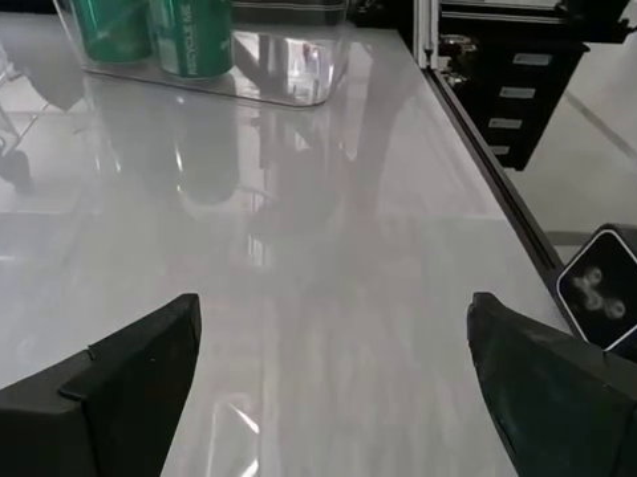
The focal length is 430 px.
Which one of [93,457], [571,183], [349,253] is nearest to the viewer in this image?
[93,457]

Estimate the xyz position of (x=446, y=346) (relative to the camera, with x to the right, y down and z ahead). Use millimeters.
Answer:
(59, 50, 202)

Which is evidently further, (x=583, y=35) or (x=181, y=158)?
(x=583, y=35)

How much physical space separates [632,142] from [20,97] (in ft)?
8.45

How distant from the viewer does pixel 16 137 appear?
11.63 inches

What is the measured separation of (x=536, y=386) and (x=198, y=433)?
128 millimetres

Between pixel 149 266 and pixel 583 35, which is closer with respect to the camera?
pixel 149 266

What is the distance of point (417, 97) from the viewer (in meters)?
0.39

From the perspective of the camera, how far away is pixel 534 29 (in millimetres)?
522

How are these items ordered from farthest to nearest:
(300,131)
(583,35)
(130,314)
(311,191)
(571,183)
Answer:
(571,183) > (583,35) > (300,131) > (311,191) > (130,314)

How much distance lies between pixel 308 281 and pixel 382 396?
69mm

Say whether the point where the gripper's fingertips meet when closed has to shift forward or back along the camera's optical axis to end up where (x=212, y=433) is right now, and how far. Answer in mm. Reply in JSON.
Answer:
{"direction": "forward", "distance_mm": 53}

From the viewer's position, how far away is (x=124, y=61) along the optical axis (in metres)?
0.37

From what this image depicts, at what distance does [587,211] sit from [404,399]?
1.86 metres

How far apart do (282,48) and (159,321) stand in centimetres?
41.8

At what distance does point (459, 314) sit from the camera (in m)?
0.22

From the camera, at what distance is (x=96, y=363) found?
0.07m

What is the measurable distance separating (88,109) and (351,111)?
8.33 inches

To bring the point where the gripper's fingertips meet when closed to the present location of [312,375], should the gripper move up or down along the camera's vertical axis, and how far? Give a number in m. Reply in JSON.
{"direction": "down", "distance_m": 0.039}

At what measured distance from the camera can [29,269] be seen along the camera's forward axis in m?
0.21

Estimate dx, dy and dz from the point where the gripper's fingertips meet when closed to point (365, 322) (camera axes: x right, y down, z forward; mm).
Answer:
(18, 20, 98)

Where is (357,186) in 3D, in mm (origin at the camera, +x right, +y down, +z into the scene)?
(25, -35, 287)

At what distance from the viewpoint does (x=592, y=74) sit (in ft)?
9.09

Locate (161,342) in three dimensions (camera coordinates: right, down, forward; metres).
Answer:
(-0.030, 0.020, 0.081)

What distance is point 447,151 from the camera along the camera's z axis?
1.075ft

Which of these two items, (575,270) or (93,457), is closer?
(93,457)

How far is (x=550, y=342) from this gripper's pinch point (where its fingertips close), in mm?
48
